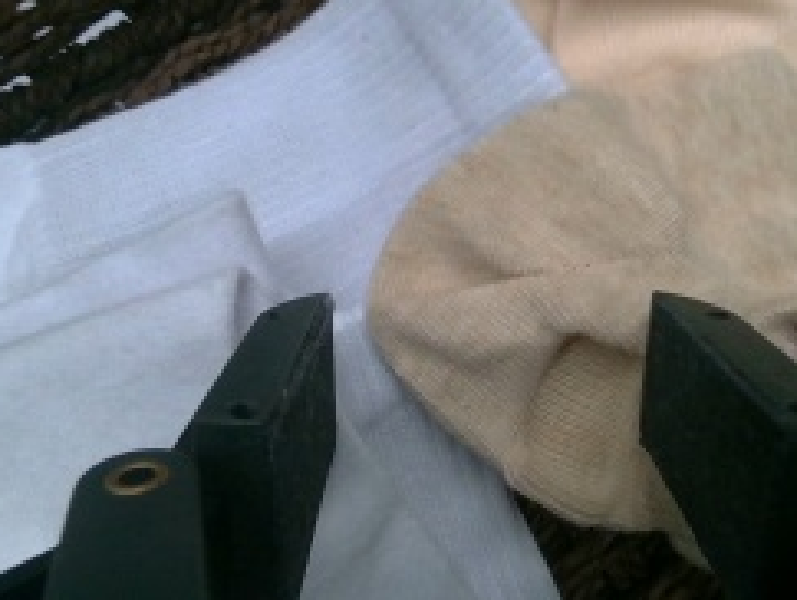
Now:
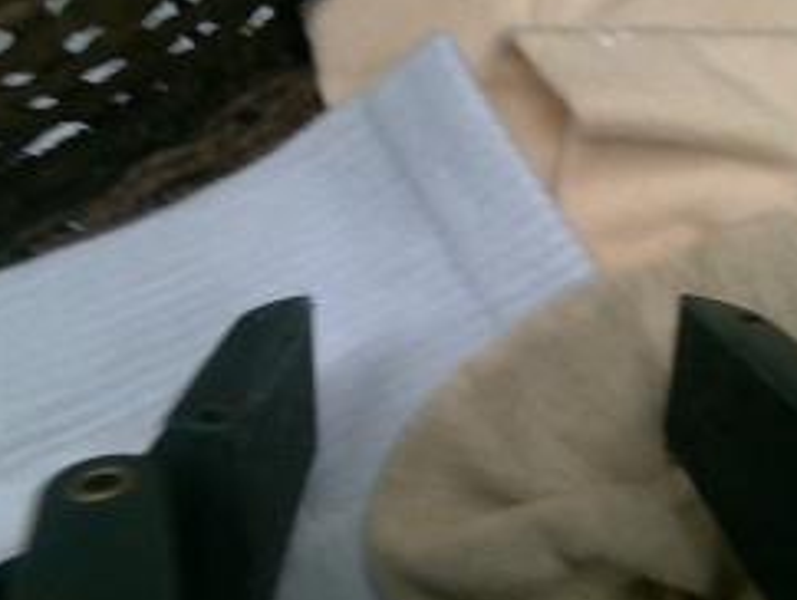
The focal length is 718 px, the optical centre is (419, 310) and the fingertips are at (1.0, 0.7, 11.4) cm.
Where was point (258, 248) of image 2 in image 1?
[282, 114]
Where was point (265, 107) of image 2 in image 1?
out of view
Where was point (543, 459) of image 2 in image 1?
[538, 241]
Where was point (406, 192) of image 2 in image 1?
[412, 53]
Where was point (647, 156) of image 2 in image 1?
[633, 7]
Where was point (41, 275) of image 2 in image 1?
[91, 139]
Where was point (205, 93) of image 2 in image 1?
out of view
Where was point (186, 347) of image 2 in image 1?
[215, 196]
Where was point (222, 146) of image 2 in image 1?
[248, 31]
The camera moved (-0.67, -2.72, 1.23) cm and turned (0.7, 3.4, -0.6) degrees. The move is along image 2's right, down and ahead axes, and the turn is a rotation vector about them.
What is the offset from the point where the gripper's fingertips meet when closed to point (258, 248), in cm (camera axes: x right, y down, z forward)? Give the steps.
Same point in image 1: (282, 114)
Lens distortion: small
With the camera's turn undone = (282, 114) rotated by (-0.7, -3.4, 0.6) degrees = (240, 119)
Parallax in y = 119 - 248 = -129 px
Pixels from centre = 119 - 310 = -191 px
Depth = (focal length · move down - pixels from centre · move ahead) / parallax = (718 · (-2.72) - (-191) · 1.23) / (-129) = (-1952.96 - (-234.93)) / (-129) = -1718.03 / (-129) = 13.3 cm
Right of the camera = (x - centre x) · depth / focal length = (258 - 419) · 13.3 / 718 = -3.0 cm
Down from the camera = (y - centre y) · depth / focal length = (248 - 310) · 13.3 / 718 = -1.1 cm
From the fingertips = (right, down, depth) - fingertips = (-3.0, -1.1, 13.3) - (1.0, 0.7, 11.4) = (-4.0, -1.8, 1.9) cm
If I closed now, would that point be between the fingertips? no
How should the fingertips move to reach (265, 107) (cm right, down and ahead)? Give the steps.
Same point in image 1: out of view, so can't triangulate
Depth ≈ 14.8 cm
Right of the camera = (x - centre x) · depth / focal length = (265 - 419) · 14.8 / 718 = -3.2 cm
Down from the camera = (y - centre y) · depth / focal length = (107 - 310) · 14.8 / 718 = -4.2 cm
From the fingertips = (right, down, depth) - fingertips = (-3.2, -4.2, 14.8) - (1.0, 0.7, 11.4) = (-4.2, -4.9, 3.4) cm
If I closed now, would that point be between the fingertips? no
